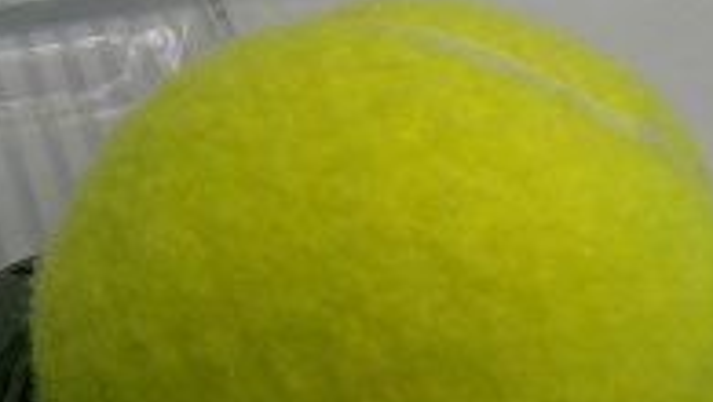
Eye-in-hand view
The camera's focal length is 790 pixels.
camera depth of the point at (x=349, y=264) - 0.055 meters
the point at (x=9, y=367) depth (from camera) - 0.074 meters
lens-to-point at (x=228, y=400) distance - 0.056 meters
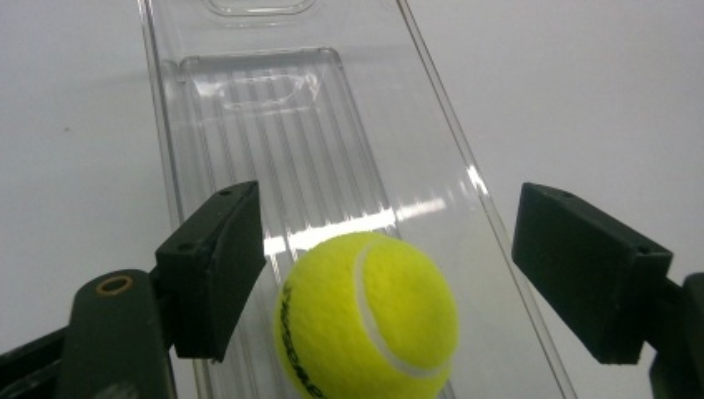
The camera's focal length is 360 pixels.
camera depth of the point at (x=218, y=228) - 0.076 meters
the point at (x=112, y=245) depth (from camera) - 0.163 meters
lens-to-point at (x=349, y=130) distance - 0.208 meters
